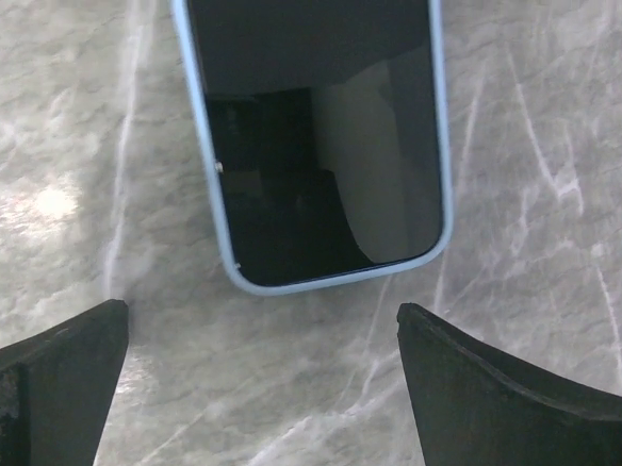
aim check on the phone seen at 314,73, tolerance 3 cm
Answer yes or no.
No.
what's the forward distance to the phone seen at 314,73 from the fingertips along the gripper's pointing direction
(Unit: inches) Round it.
2 in.
